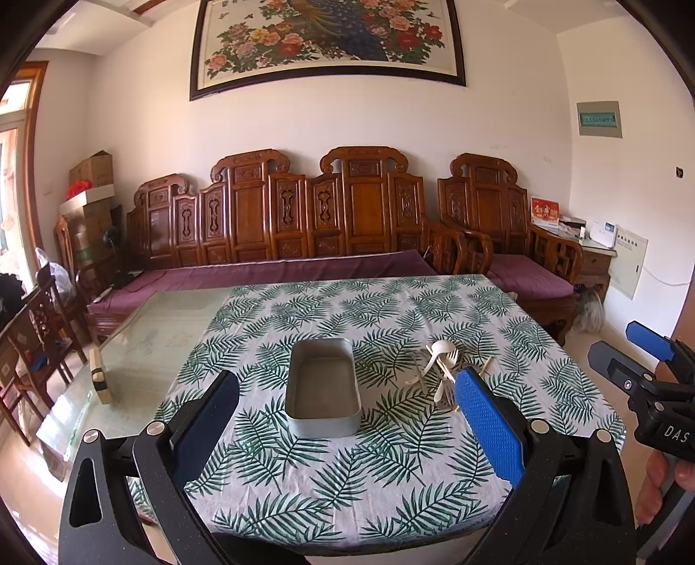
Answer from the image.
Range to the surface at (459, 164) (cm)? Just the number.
144.2
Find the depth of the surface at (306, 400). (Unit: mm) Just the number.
467
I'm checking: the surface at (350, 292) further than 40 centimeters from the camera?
yes
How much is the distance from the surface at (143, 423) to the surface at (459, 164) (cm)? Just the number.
188.8
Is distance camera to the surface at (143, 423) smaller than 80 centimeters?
yes
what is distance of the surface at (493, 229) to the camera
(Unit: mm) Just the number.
1530
